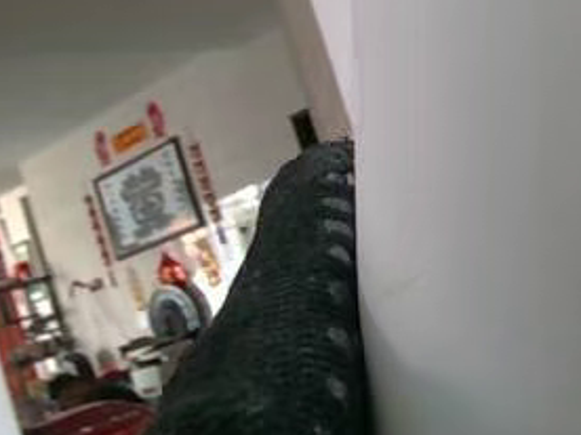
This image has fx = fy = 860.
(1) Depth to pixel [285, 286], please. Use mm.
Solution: That's 67 millimeters.
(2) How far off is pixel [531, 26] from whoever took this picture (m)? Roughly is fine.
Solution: Approximately 0.06 meters.
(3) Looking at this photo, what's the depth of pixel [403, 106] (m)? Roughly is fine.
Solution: Roughly 0.06 meters.
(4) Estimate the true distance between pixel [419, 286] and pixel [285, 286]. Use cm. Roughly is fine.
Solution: Somewhere around 1 centimeter.
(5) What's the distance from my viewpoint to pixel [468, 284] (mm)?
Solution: About 59 millimeters from the camera.
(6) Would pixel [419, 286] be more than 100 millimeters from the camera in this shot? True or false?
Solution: false
